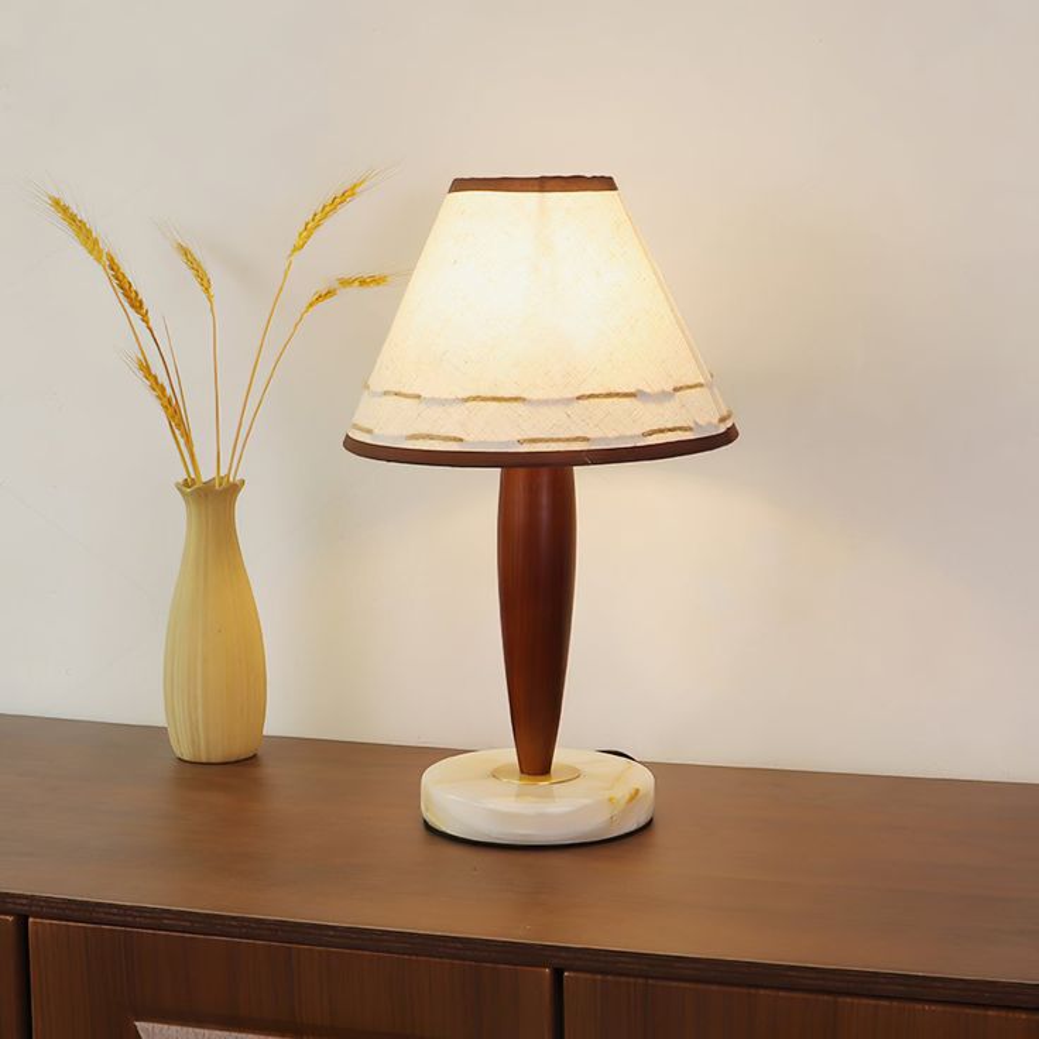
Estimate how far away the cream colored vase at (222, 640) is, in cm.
167.8
